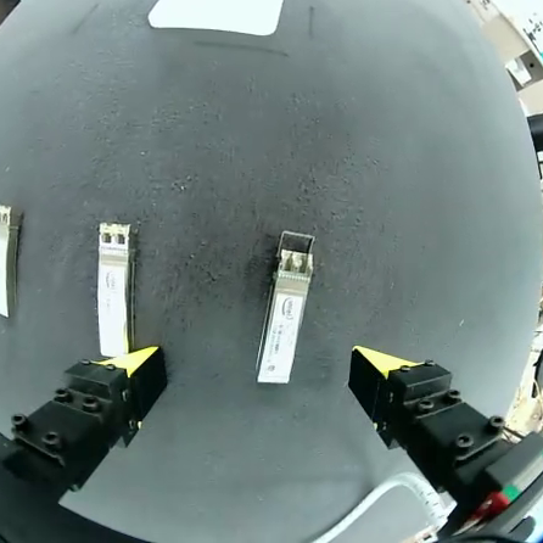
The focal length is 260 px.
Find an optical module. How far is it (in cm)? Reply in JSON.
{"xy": [283, 306], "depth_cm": 9.9}
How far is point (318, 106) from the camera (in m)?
0.112
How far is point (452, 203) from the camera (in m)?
0.124
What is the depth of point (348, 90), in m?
0.115
